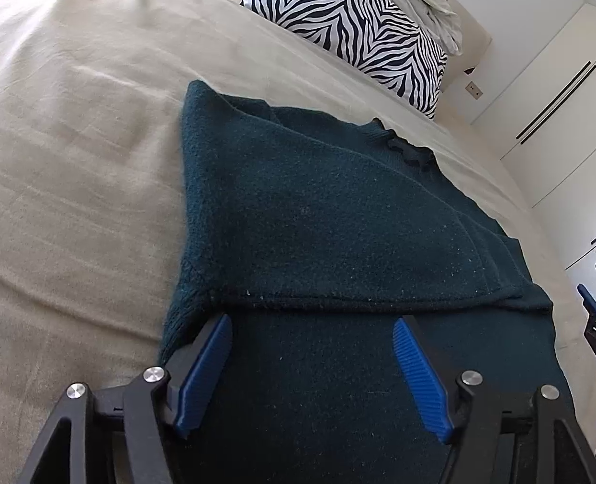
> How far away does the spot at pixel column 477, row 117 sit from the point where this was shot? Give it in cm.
about 194.9cm
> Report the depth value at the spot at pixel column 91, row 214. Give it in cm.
about 10.2cm
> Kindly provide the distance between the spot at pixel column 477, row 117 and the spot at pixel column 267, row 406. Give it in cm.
about 262.2cm
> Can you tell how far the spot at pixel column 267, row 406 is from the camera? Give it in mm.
about 98mm
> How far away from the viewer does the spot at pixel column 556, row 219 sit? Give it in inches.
about 51.4in
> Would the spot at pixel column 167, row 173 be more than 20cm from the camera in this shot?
no
